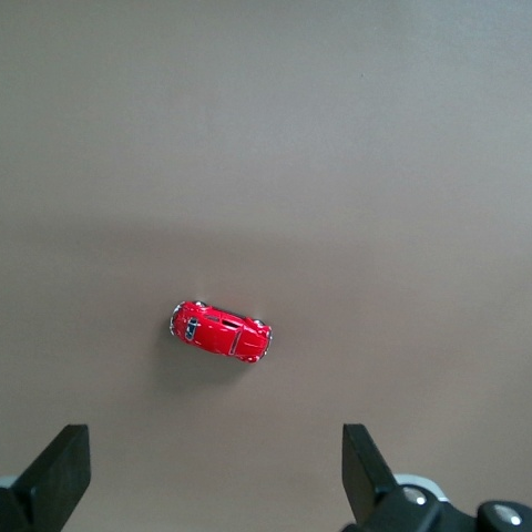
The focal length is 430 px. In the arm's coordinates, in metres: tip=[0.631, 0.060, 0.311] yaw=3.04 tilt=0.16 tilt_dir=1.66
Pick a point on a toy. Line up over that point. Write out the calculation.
Toy: pixel (220, 331)
Going straight down, the gripper lands at: (225, 258)
Error right in the picture ≈ -0.008 m
Error up in the picture ≈ -0.071 m
Picture right, in the arm's axes = (cos(yaw), sin(yaw)) = (cos(3.04), sin(3.04)) = (-0.995, 0.101)
Picture up, in the arm's axes = (-sin(yaw), cos(yaw)) = (-0.101, -0.995)
Move = error right × picture right + error up × picture up = -0.008 × (-0.995, 0.101) + (-0.071) × (-0.101, -0.995) = (0.015, 0.070) m
Goal = tip + move = (0.631, 0.060) + (0.015, 0.070) = (0.646, 0.130) m
Distance to move = √(0.015² + 0.070²) = 0.072 m
Lined up already (within 0.02 m)? 0.072 ≥ 0.02, so no
